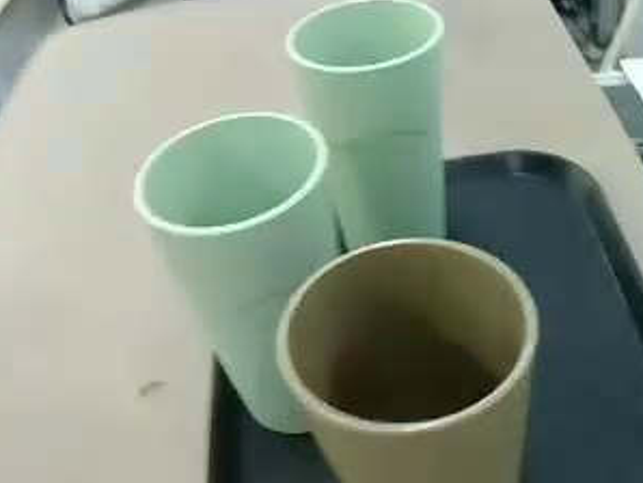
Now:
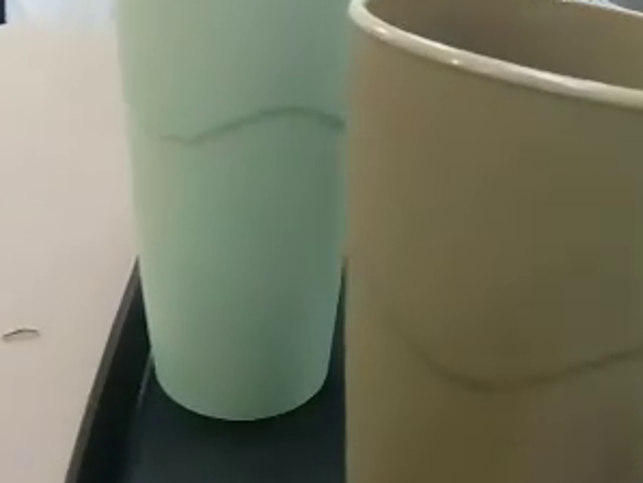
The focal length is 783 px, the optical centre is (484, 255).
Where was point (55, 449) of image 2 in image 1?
[194, 481]
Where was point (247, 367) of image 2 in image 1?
[299, 419]
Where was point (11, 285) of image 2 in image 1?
[133, 351]
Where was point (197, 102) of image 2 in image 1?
[224, 315]
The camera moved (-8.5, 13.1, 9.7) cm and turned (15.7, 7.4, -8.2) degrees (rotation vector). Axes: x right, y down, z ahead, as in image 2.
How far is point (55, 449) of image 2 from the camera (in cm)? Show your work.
Match in image 1: (194, 481)
Lens distortion: too large to triangulate
Depth by eye ≈ 23.3 cm
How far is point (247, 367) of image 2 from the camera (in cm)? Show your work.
Match in image 1: (299, 419)
Lens distortion: too large to triangulate
Depth by eye ≈ 24.3 cm
